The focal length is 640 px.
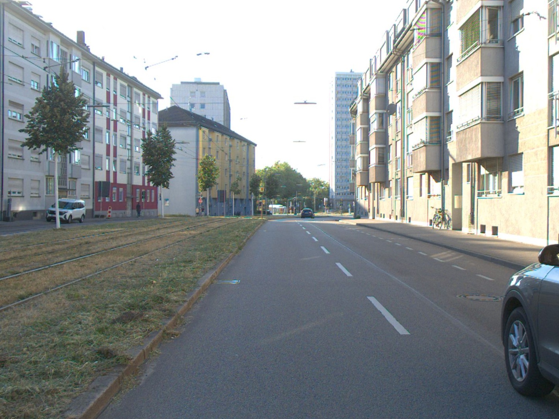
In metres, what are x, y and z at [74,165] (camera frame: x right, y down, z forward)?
(-19.03, -3.92, 60.29)

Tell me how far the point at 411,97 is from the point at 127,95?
48129 millimetres

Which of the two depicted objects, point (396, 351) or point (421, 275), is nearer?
point (396, 351)

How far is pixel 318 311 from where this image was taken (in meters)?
8.88

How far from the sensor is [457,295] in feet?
34.3

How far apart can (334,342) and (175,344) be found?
174 cm

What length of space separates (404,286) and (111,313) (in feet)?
18.5

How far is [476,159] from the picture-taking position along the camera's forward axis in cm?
2698

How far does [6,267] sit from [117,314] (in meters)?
7.65

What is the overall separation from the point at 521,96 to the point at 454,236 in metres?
6.08

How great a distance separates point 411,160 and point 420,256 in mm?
24589

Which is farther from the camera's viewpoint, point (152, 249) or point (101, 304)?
point (152, 249)

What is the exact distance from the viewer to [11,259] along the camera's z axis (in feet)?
55.3

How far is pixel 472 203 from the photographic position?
2775cm

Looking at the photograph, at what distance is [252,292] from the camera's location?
1093cm

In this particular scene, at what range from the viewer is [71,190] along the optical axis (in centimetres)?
5849

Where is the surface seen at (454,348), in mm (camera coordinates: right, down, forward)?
(1850, 1401, 6701)

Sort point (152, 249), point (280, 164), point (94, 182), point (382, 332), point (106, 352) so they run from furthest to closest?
point (280, 164), point (94, 182), point (152, 249), point (382, 332), point (106, 352)

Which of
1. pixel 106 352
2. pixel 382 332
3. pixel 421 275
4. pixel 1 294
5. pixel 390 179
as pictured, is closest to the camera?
pixel 106 352

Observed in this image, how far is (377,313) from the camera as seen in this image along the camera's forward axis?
8.82 metres

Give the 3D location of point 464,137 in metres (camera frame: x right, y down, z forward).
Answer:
(7.67, -2.86, 26.12)

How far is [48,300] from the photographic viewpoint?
9715mm

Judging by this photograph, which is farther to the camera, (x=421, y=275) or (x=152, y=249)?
(x=152, y=249)
